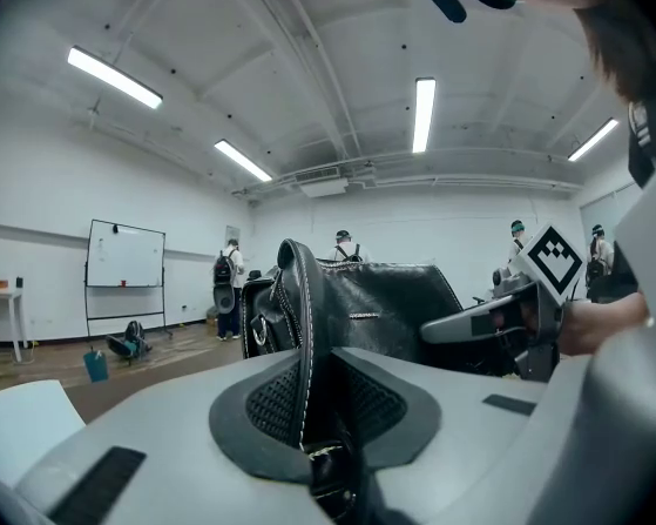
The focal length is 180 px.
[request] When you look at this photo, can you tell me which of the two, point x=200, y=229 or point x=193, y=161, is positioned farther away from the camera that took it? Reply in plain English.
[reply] The more distant is point x=200, y=229.
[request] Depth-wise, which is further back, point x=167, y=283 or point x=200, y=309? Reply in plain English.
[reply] Point x=200, y=309 lies farther out.
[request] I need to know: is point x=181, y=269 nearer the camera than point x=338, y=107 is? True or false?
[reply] False
